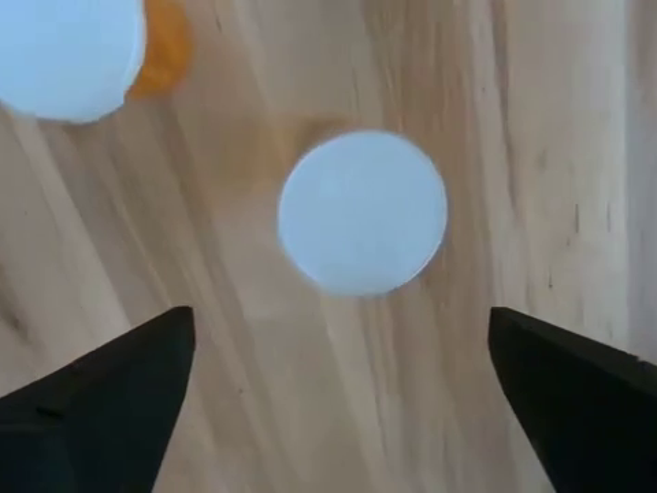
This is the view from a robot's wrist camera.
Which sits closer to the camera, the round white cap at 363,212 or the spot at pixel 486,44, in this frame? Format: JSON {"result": "round white cap at 363,212"}
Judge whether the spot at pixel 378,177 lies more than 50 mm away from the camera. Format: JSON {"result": true}
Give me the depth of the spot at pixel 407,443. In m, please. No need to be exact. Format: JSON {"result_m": 0.23}
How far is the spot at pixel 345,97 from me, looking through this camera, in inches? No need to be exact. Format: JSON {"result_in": 7}
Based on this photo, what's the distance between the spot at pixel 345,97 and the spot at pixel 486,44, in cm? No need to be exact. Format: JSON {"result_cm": 5}
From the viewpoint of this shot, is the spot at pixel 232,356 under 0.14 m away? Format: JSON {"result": false}
